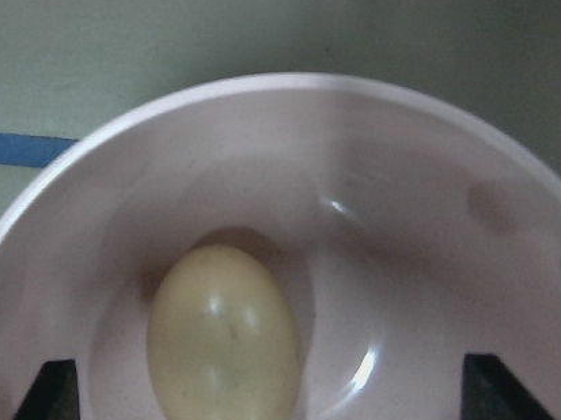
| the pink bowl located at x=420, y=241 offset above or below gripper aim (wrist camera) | up 3 centimetres |
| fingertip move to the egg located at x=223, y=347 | left 1 centimetre, then up 1 centimetre, then forward 0 centimetres |
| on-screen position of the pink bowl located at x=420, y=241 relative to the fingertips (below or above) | above |
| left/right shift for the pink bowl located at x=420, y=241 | right 4 centimetres |
